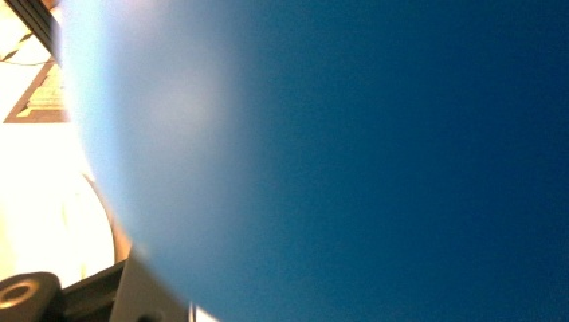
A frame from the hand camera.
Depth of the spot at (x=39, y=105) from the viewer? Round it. ~143 centimetres
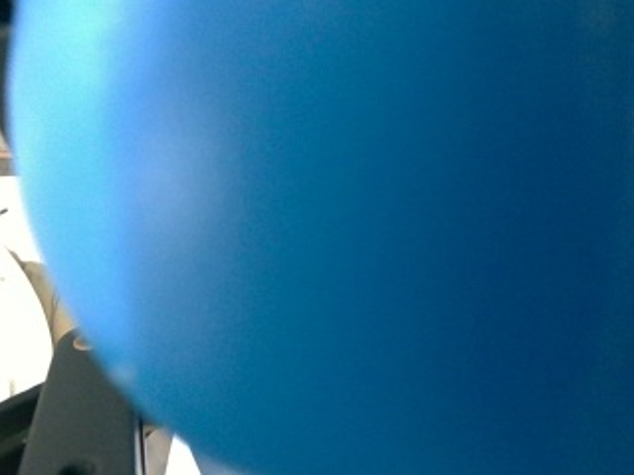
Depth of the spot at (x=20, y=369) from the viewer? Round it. ~34 centimetres
